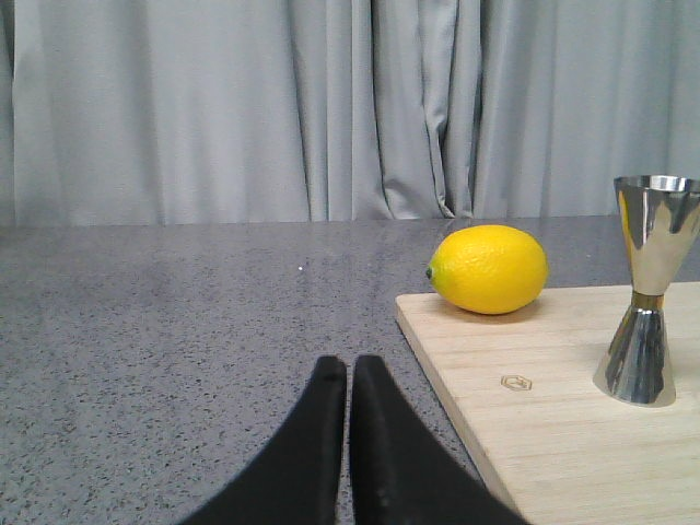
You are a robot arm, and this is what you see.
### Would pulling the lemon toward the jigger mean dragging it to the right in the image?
yes

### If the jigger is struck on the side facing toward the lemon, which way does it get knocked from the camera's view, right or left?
right

